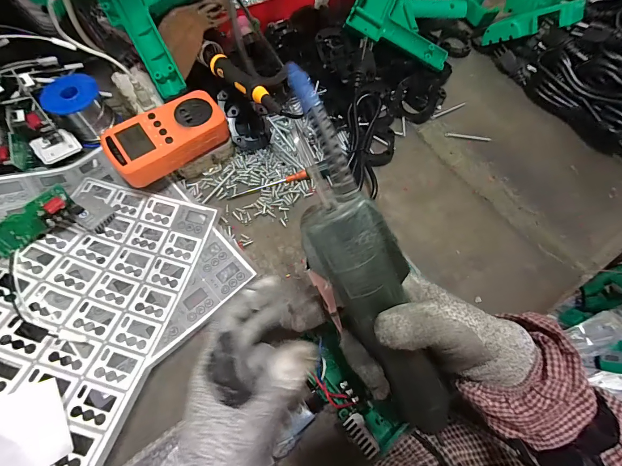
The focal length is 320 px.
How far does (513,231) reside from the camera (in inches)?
15.14

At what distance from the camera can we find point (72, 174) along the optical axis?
38.3cm

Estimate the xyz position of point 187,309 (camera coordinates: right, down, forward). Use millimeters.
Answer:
(-126, 78, 326)

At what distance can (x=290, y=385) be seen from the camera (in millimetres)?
192

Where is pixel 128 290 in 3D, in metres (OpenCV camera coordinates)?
(-0.189, 0.059, 0.330)

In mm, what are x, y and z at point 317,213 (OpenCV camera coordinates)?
(4, -11, 177)

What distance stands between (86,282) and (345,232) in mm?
294

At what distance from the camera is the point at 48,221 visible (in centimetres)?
32.2

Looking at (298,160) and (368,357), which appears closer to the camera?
(368,357)

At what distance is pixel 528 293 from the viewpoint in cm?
35.3

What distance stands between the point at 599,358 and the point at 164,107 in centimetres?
101.2

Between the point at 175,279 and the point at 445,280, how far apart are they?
0.976 feet

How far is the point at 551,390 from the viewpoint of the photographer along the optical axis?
24.2 centimetres

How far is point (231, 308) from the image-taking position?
0.230m

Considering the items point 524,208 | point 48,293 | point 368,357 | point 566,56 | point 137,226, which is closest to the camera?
point 368,357

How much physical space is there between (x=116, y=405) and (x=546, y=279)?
451 mm

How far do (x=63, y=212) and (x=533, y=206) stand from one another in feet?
1.772

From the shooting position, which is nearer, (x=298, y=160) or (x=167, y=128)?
(x=167, y=128)

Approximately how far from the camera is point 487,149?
17.10 inches

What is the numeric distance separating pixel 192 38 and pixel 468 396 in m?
0.471

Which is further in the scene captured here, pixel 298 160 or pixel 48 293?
pixel 298 160

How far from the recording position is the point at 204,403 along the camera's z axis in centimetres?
19.6

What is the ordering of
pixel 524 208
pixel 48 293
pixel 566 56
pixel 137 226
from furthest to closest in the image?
pixel 566 56, pixel 524 208, pixel 137 226, pixel 48 293
